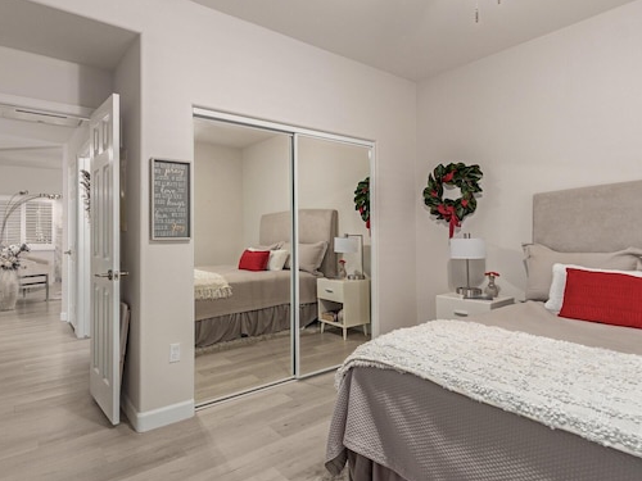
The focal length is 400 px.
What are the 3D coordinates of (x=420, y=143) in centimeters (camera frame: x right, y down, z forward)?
(102, -101, 422)

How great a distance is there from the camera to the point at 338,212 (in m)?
3.56

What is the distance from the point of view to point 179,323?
2596mm

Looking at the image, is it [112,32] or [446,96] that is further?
[446,96]

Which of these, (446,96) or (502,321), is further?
(446,96)

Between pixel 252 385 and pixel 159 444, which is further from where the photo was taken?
pixel 252 385

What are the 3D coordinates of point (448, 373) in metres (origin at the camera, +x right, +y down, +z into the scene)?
(0.46, 0.48, 1.52)

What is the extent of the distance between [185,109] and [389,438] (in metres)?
2.23

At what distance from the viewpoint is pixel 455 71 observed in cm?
391

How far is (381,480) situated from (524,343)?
0.86 metres

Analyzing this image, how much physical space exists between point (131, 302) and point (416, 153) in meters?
3.08

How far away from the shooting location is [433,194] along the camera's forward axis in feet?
12.7

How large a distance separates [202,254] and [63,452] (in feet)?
4.51

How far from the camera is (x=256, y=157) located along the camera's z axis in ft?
10.2

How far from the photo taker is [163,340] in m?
2.53

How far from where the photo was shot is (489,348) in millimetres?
1781

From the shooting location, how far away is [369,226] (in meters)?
3.82

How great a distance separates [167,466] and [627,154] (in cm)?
354

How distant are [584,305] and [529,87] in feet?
6.23

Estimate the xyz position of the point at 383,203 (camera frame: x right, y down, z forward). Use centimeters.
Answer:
(59, -36, 391)

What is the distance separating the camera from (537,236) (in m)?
3.33

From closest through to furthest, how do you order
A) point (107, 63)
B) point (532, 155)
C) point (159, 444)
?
1. point (159, 444)
2. point (107, 63)
3. point (532, 155)

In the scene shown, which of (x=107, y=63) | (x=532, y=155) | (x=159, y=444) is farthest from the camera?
(x=532, y=155)
